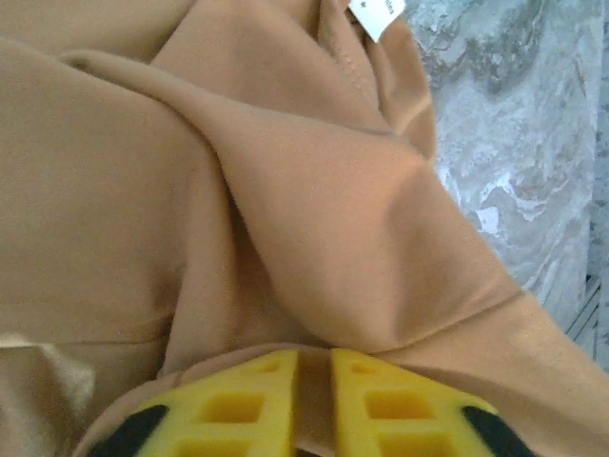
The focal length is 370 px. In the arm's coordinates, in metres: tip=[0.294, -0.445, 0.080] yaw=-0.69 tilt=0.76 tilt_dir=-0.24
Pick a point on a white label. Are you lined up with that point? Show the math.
White label: pixel (376, 14)
Spot straight below the gripper: (314, 369)
Error right in the picture ≈ 0.065 m
Error up in the picture ≈ 0.110 m
Picture right, in the arm's axes = (cos(yaw), sin(yaw)) = (cos(-0.69), sin(-0.69)) = (0.771, -0.637)
Picture up, in the arm's axes = (-sin(yaw), cos(yaw)) = (0.637, 0.771)
Move = error right · picture right + error up · picture up = 0.065 · (0.771, -0.637) + 0.110 · (0.637, 0.771) = (0.120, 0.043) m
New position = tip + move = (0.294, -0.445) + (0.120, 0.043) = (0.414, -0.402) m
Distance to move = √(0.120² + 0.043²) = 0.127 m
Lined up (within 0.02 m)? 0.127 ≥ 0.02, so no
